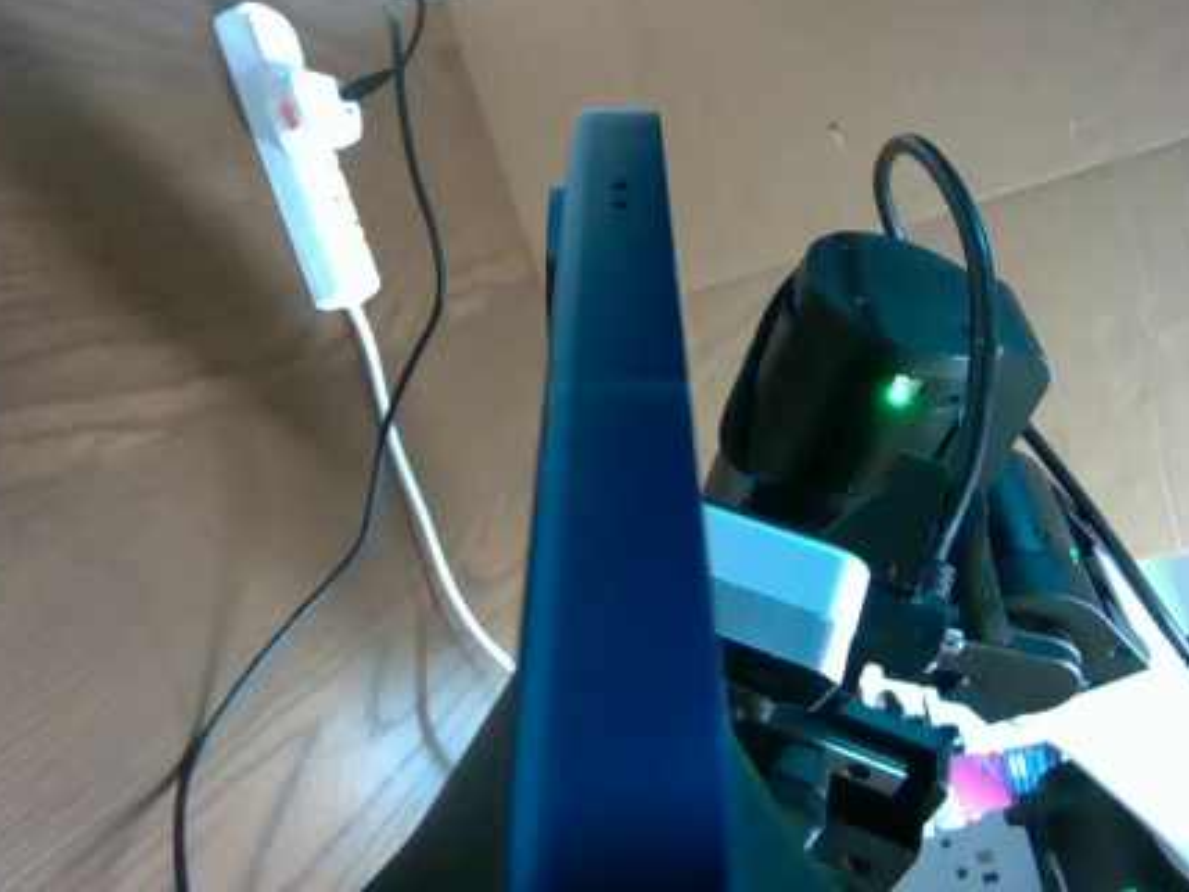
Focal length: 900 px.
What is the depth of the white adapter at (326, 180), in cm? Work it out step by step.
Actual size ≈ 19.9 cm
Edge pixels: (263, 8), (368, 294)
Size in pixels = √((368 − 263)² + (294 − 8)²) = 305 px
Depth = focal length × actual size / size in pixels = 900 × 19.9 / 305 = 58.7 cm
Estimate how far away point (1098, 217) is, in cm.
84.8
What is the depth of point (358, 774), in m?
0.525
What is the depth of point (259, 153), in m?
0.594
